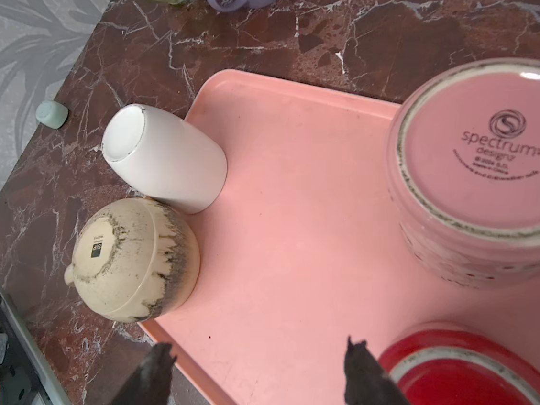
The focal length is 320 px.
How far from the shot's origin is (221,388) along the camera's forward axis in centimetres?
28.1

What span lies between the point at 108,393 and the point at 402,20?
446mm

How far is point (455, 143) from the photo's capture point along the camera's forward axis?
144 millimetres

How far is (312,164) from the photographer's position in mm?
299

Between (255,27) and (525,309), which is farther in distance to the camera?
(255,27)

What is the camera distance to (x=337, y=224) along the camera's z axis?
275mm

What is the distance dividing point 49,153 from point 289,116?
0.426 meters

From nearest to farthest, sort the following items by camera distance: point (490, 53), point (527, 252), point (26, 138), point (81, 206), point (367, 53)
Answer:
point (527, 252)
point (490, 53)
point (367, 53)
point (81, 206)
point (26, 138)

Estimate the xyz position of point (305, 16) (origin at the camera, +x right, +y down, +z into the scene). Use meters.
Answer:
(0.040, -0.197, 0.354)

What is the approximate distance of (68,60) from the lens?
0.623m

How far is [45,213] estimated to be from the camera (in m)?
0.466

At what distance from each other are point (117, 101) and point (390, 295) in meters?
0.439

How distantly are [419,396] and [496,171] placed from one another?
9.6cm

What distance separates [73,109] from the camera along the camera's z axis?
0.519m

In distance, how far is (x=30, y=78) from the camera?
58.6cm

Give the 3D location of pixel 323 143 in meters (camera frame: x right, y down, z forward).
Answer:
(0.049, -0.052, 0.300)

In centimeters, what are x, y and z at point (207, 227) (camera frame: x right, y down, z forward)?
(-6.5, 2.3, 33.0)

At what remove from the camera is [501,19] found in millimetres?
264

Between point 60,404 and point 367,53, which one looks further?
point 60,404

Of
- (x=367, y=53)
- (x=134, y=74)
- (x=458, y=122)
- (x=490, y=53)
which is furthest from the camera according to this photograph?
(x=134, y=74)

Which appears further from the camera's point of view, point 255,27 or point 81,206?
point 81,206

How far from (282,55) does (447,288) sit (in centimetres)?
26.6

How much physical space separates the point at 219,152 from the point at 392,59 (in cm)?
18.6
